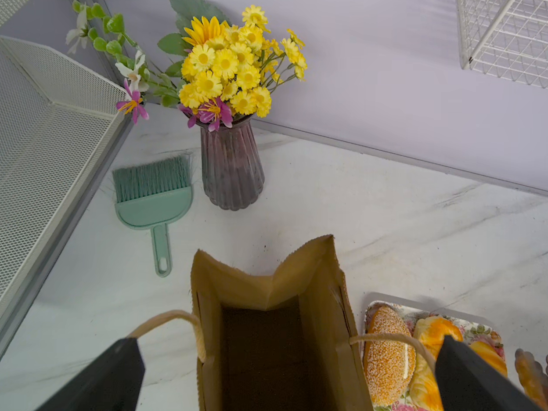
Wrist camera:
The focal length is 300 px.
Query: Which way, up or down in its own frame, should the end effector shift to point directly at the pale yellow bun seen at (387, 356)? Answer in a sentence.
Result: For pointing at the pale yellow bun seen at (387, 356), the required vertical shift in gripper coordinates is down.
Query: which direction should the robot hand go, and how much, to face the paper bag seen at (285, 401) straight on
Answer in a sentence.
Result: It needs 2 centimetres to the left and 31 centimetres down.
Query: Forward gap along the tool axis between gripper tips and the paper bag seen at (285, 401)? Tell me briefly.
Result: 16 centimetres in the pointing direction.
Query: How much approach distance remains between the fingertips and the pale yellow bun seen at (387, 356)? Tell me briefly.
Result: Around 20 centimetres forward.
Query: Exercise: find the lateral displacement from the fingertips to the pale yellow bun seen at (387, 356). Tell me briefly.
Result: 12 centimetres to the right, roughly.
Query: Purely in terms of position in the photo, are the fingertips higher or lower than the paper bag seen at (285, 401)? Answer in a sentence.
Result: In the photo, the fingertips appear higher than the paper bag seen at (285, 401).
